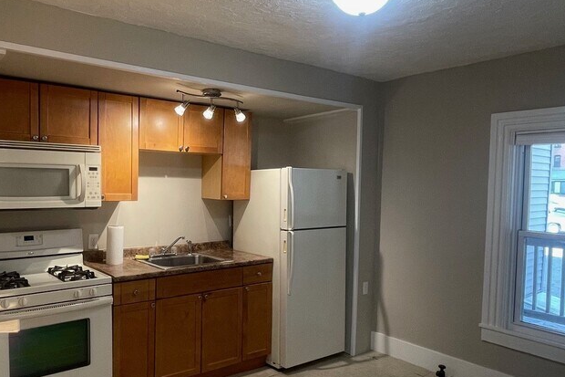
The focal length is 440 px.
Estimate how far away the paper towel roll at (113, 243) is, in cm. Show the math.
Edges: (114, 225), (114, 266)
Physical span ≈ 30.4 cm
Apparent span = 266 - 225 = 41 px
Distance from the camera = focal length × physical span / apparent span = 440 × 30.4 / 41 = 326.2 cm
